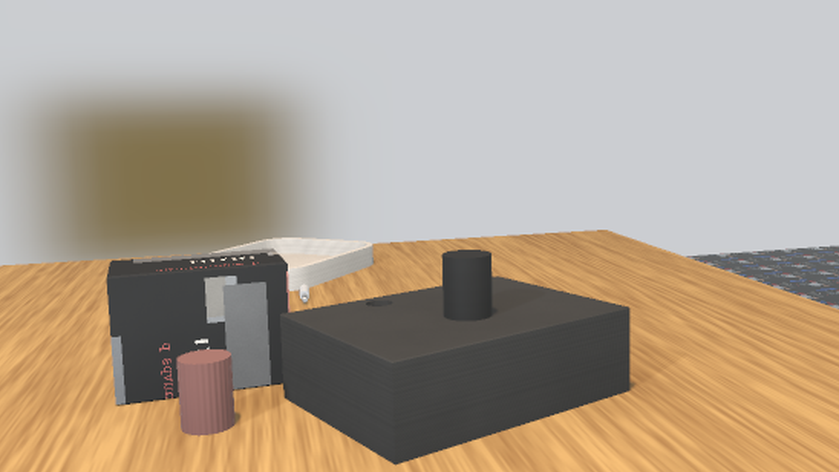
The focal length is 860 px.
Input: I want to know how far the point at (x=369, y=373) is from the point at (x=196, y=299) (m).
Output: 0.110
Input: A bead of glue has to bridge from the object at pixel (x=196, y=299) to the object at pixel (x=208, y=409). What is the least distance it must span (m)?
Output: 0.030
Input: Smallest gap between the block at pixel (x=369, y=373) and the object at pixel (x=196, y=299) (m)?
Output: 0.016
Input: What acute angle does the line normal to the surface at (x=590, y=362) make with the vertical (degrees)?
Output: 90
